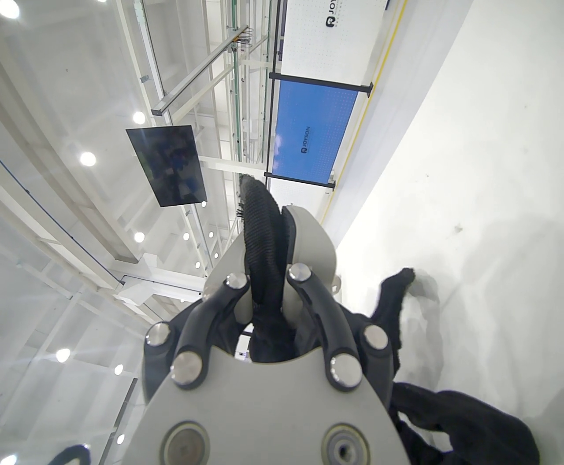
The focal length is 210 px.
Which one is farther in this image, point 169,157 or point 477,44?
point 169,157

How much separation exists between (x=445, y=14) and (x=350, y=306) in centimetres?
185.9

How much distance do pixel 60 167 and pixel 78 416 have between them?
13.703 ft

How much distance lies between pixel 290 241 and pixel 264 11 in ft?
17.624

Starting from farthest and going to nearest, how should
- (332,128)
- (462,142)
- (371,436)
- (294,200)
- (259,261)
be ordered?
(294,200) > (332,128) > (462,142) > (259,261) > (371,436)

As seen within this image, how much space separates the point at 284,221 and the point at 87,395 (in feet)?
18.488

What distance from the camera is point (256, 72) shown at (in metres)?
4.207

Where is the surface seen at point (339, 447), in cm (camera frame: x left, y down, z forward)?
(-1.5, 4.8, 4.3)

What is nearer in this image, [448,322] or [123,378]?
[448,322]

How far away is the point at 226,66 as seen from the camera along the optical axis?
4025mm

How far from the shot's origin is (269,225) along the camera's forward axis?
0.099 meters

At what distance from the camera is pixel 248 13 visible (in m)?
3.710

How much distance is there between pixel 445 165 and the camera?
0.200m

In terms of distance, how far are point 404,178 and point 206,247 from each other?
5902 mm

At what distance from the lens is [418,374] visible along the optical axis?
183mm

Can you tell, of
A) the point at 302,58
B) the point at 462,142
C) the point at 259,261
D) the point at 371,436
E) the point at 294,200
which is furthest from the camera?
the point at 294,200

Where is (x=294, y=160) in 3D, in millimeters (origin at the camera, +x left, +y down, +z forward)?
(-355, -1041, 3274)

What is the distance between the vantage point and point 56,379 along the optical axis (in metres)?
3.033

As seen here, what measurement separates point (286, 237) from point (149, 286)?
4.884 meters

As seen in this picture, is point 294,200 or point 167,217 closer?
point 294,200

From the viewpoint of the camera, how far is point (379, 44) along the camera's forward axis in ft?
6.799

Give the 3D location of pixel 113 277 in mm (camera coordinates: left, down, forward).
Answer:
(2759, 878, 3718)

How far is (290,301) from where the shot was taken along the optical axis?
0.091 meters
